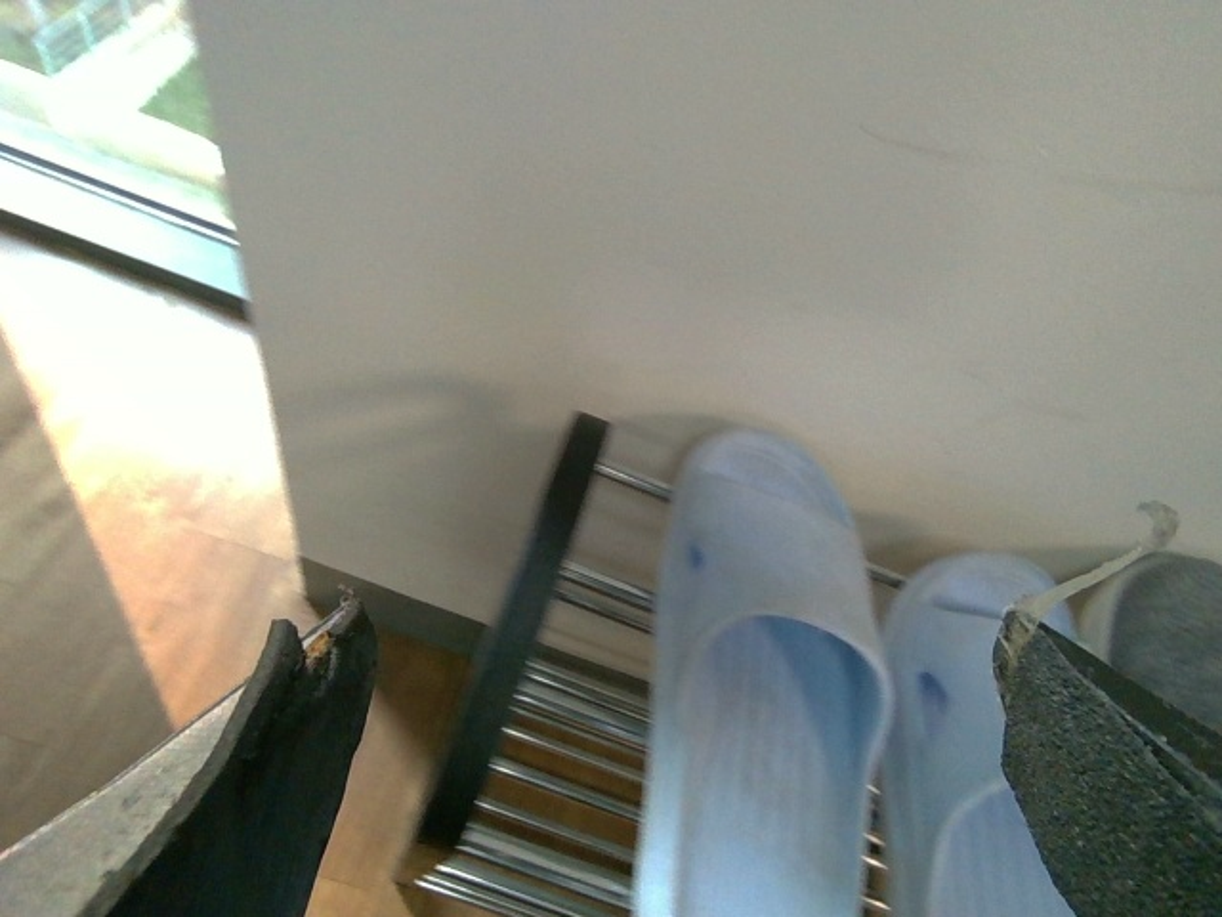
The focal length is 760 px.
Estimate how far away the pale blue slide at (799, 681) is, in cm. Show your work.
True span ≈ 9.0 cm
Edge pixels: (656, 670), (888, 688)
Span in pixels = √((888 - 656)² + (688 - 670)²) = 233 px
Depth = focal length · true span / span in pixels = 760 · 9.0 / 233 = 29.4 cm
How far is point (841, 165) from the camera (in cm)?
27.6
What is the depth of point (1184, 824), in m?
0.070
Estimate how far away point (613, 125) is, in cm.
28.5
